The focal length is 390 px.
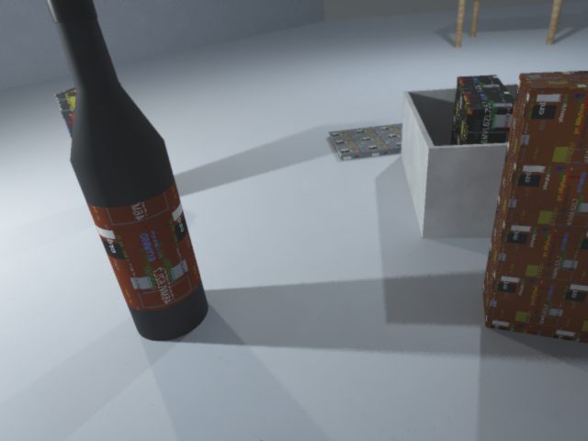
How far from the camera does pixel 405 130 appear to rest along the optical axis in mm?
679

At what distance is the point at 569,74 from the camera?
28.4 centimetres

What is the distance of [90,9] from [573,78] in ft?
1.12

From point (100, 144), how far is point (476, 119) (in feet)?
1.34

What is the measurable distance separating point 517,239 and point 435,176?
0.16m

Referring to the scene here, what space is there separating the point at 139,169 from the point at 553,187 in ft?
1.02

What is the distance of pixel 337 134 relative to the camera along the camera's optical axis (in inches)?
34.47

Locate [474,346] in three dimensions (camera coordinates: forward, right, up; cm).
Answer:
(34.8, 15.9, -11.1)

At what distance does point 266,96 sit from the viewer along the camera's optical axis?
1.35 meters

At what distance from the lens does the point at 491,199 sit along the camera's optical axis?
466 mm

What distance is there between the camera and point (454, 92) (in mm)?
686

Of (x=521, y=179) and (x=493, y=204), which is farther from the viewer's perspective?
(x=493, y=204)

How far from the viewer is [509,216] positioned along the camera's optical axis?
0.31 m

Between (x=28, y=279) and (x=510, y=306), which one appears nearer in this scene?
(x=510, y=306)

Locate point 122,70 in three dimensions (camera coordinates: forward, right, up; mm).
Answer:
(2475, -1075, 942)

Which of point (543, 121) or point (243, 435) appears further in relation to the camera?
point (243, 435)

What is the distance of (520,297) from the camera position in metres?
0.34

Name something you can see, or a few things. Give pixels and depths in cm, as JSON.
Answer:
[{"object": "bottle", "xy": [129, 186], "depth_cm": 31.3}]
